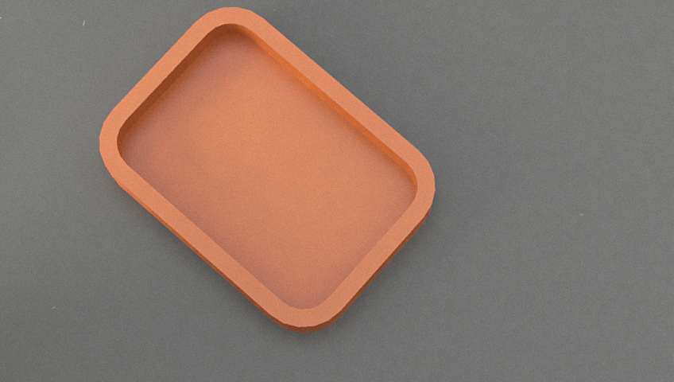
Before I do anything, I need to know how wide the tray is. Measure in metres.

0.124

